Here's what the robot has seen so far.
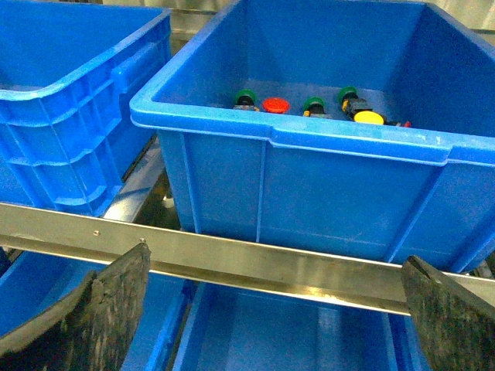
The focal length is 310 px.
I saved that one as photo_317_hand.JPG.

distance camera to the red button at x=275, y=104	543 mm.
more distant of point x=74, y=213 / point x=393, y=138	Point x=74, y=213.
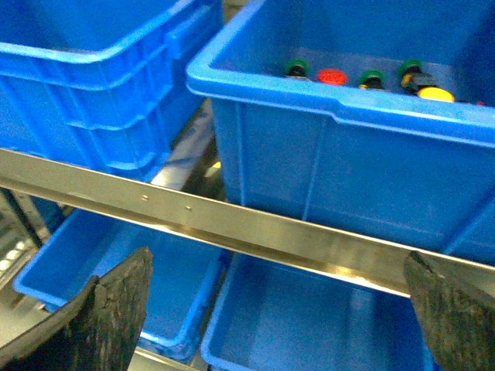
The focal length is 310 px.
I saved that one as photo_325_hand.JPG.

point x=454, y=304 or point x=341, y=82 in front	Point x=454, y=304.
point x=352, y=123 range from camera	197 mm.
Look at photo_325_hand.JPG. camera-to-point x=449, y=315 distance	82 mm.
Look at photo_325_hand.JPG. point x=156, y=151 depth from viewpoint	373 mm.
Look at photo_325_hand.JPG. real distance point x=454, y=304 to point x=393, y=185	183 mm.
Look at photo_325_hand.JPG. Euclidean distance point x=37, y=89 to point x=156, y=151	132 mm.
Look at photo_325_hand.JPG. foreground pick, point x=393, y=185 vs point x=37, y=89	Point x=393, y=185.
